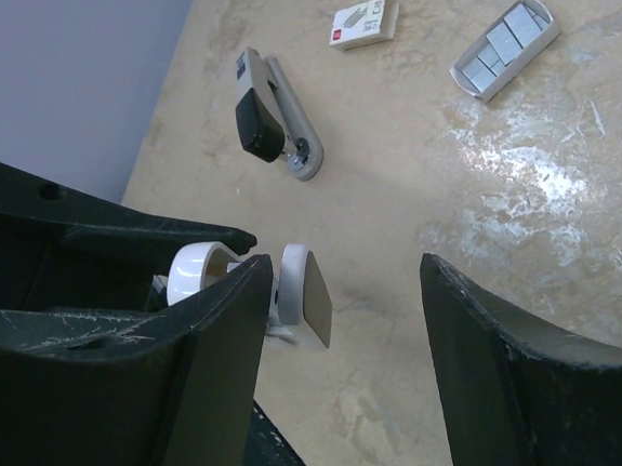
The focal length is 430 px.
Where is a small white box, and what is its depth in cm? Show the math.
Position in the image: (365, 23)
Endpoints: (359, 3), (368, 43)
Size in pixels = sqrt((368 - 359)**2 + (43 - 3)**2) = 41 px
Physical size ~ 3.3 cm
Depth = focal length * physical size / size in pixels = 430 * 3.3 / 41 = 34.6 cm
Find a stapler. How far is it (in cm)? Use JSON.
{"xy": [276, 130], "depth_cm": 32.0}
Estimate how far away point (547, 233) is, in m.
0.22
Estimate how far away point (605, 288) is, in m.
0.20
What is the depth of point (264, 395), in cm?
34.1
